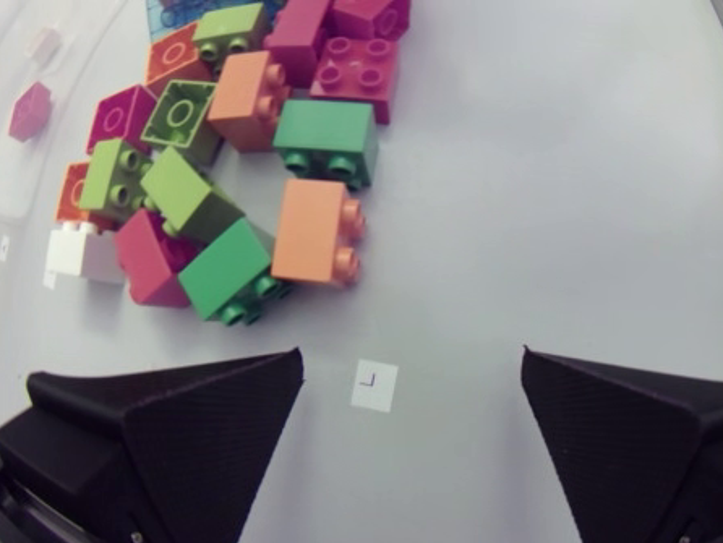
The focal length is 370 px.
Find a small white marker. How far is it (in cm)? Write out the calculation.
Pixel: (373, 384)
Edge pixels: (353, 381), (394, 390)
Apparent size = √((394 − 353)² + (390 − 381)²) = 42 px
Physical size ≈ 1.6 cm
Depth = focal length × physical size ÷ apparent size = 370 × 1.6 ÷ 42 = 14.1 cm
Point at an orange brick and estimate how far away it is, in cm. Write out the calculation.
Pixel: (315, 229)
Edge pixels: (313, 283), (327, 182)
Apparent size = √((327 − 313)² + (283 − 182)²) = 102 px
Physical size ≈ 3.2 cm
Depth = focal length × physical size ÷ apparent size = 370 × 3.2 ÷ 102 = 11.6 cm
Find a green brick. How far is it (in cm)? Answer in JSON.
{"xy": [224, 274], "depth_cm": 10.6}
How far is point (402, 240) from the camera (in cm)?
14.0
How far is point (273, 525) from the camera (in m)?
0.122
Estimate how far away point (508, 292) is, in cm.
13.8
